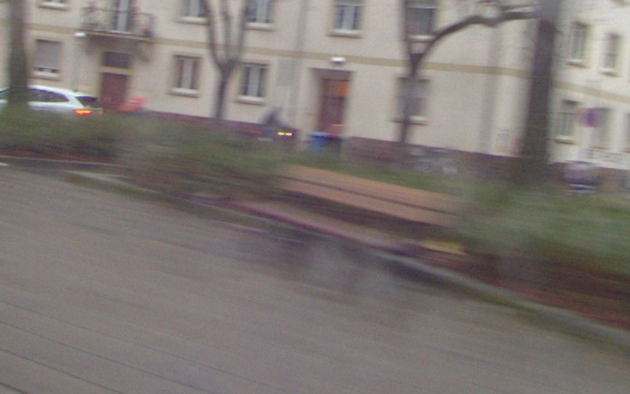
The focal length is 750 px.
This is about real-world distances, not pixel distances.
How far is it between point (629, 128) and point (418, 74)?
14373 millimetres

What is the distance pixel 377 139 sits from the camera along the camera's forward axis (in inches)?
1173

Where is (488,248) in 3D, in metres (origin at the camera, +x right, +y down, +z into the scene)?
(1.51, 0.42, 6.86)

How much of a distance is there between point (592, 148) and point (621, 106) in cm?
275

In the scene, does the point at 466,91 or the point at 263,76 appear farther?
the point at 263,76

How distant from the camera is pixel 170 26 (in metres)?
31.7

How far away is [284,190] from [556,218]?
3.06m

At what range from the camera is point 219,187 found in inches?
370

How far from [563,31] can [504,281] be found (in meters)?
6.22

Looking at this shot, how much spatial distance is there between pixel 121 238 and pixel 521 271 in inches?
145

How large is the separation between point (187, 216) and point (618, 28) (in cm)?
2854

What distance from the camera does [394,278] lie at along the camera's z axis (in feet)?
23.1

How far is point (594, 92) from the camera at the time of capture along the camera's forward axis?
31.8m

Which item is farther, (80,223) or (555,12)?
(555,12)

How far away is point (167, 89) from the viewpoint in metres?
31.9

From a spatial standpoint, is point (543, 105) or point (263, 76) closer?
point (543, 105)

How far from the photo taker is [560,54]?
11.6 meters

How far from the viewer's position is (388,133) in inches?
1167

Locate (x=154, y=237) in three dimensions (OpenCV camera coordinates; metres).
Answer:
(-1.62, 0.39, 7.55)

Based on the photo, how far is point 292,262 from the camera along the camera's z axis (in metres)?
7.21

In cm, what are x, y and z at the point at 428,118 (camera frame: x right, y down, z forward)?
(426, -287, 2894)

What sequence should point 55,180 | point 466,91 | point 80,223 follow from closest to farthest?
1. point 80,223
2. point 55,180
3. point 466,91

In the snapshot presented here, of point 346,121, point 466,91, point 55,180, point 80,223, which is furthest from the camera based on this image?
point 346,121
